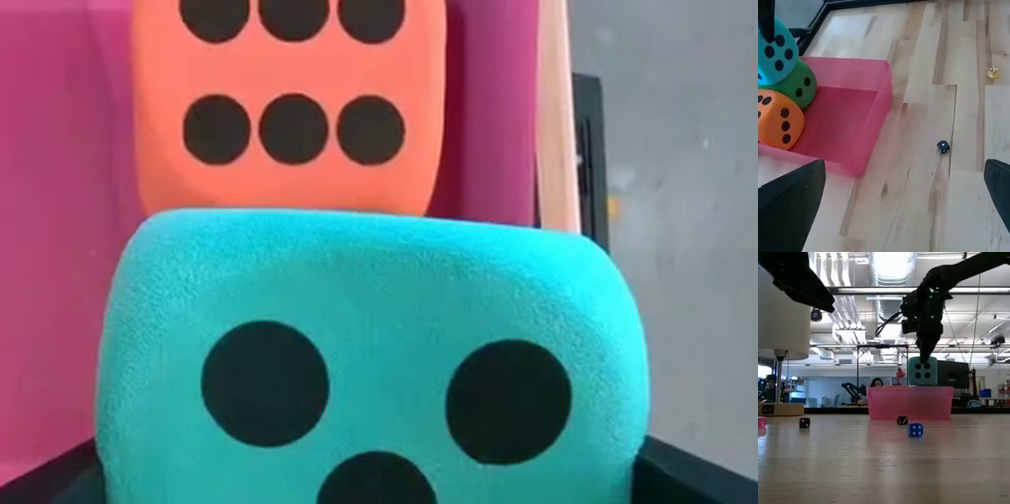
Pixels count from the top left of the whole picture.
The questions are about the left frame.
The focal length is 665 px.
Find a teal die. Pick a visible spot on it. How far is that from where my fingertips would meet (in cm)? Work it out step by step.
Where the fingertips would meet: pixel (374, 464), depth ≈ 10.9 cm
Teal die: pixel (372, 466), depth ≈ 8.9 cm
Ahead = object depth − fingertip depth = 8.9 − 10.9 = -2.0 cm
Right of the fingertips ≈ -0.2 cm
Down from the fingertips ≈ -0.3 cm
Distance = √(ahead² + right² + down²) = √((-2.0)² + (-0.2)² + (-0.3)²) = 2.0 cm
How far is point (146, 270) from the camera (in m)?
0.09
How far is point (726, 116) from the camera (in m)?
1.04
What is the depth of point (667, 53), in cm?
102.9
